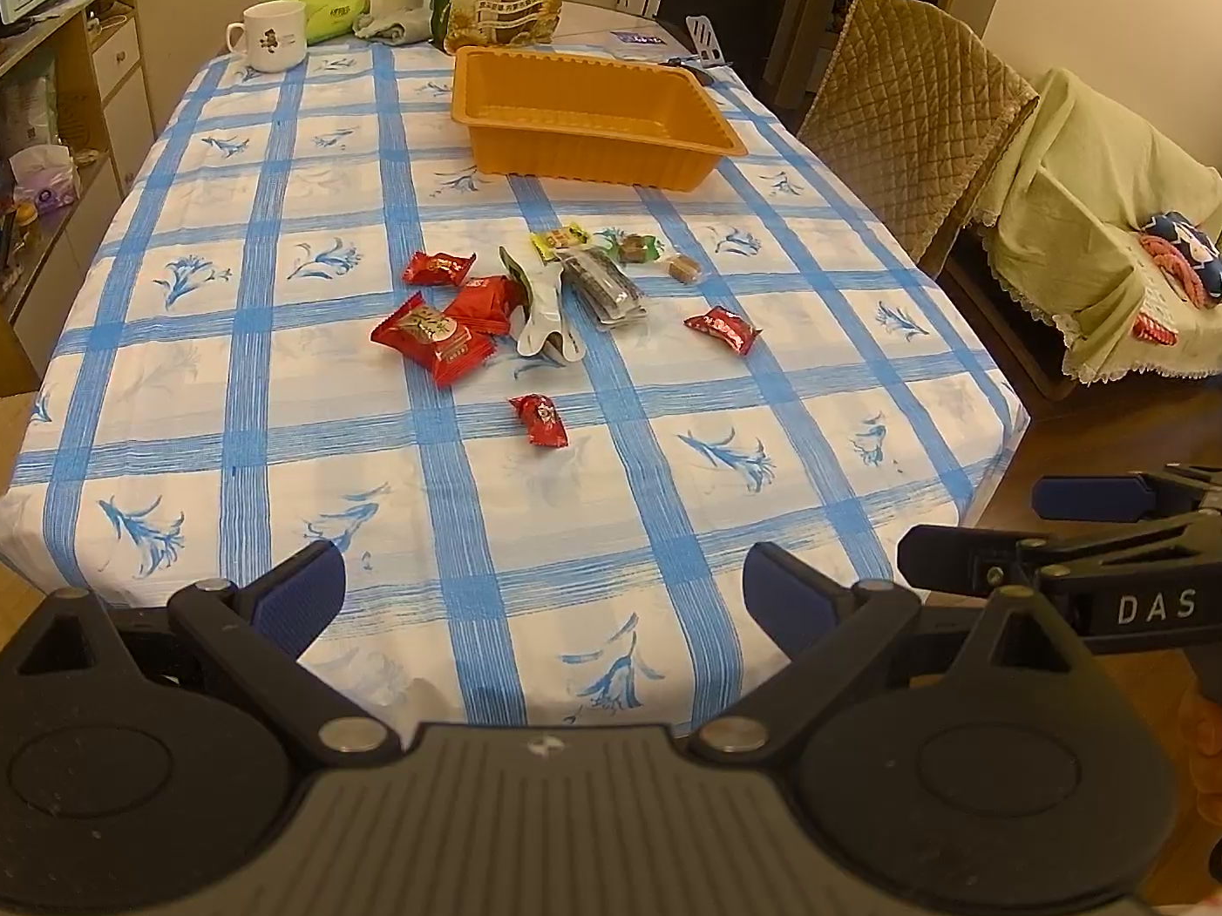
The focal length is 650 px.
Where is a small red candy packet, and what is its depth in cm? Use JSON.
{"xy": [428, 336], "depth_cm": 39.4}
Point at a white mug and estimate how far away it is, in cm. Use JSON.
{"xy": [273, 29], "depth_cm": 67.7}
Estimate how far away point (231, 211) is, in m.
0.51
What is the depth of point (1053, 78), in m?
1.45
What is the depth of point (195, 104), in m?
0.65
